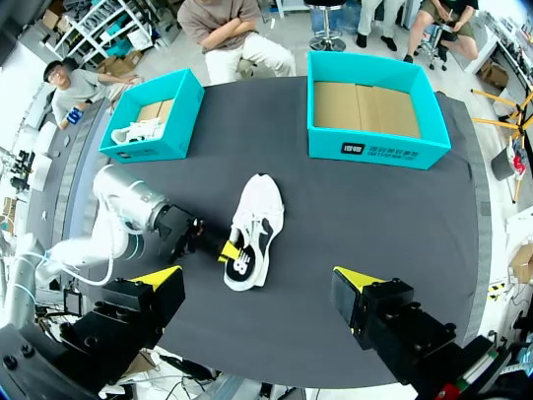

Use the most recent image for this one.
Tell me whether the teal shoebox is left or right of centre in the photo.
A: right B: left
A
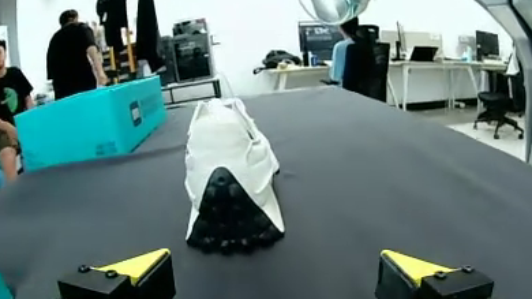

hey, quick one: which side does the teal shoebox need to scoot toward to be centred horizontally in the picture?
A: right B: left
A
